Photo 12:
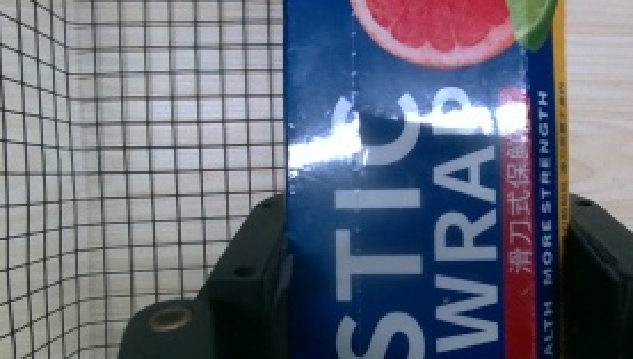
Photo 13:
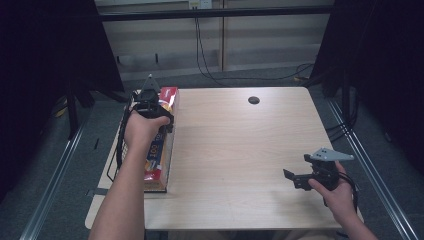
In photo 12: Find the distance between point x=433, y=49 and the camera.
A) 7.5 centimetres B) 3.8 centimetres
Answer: A) 7.5 centimetres
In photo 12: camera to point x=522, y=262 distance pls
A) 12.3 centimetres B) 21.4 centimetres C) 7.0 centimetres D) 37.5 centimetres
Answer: C) 7.0 centimetres
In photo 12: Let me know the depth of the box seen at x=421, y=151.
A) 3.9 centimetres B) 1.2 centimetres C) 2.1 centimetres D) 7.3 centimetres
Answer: D) 7.3 centimetres
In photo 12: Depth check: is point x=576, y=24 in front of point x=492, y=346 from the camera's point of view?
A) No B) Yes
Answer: A) No
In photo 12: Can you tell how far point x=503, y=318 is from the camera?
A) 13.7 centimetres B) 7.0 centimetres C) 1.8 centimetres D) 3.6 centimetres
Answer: B) 7.0 centimetres
